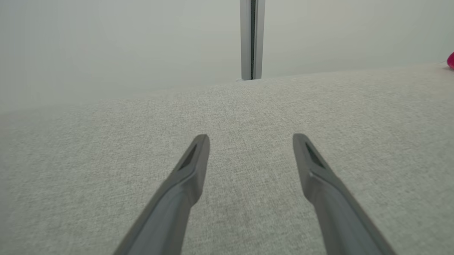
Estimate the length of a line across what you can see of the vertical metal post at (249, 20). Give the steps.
Real span ≈ 6.1 cm
Edge pixels: (240, 20), (263, 20)
Apparent span = 263 − 240 = 23 px
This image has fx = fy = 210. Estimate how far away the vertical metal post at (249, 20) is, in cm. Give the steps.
Depth = focal length × real span / apparent span = 210 × 6.1 / 23 = 55.7 cm
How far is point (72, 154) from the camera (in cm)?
16.7
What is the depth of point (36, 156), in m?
0.166
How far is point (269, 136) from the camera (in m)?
0.184
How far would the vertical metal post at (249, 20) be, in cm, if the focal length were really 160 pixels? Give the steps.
Depth = focal length × real span / apparent span = 160 × 6.1 / 23 = 42.4 cm
